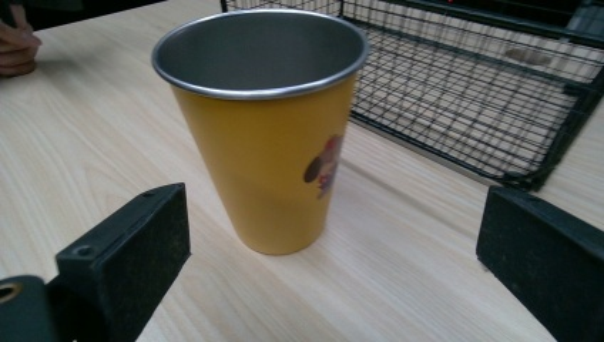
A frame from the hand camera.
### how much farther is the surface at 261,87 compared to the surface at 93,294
120 mm

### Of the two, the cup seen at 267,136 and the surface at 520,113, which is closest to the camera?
the cup seen at 267,136

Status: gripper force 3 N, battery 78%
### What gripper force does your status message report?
3 N

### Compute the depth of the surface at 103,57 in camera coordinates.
383 mm

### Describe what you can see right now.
A yellow metal cup stands on a light wood-grain table between the two dark gripper fingers, with a black wire basket behind it and part of a person's hand in the far left corner.

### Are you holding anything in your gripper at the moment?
No, the gripper's fingers are open and not holding anything.

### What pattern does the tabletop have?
Light wood grain

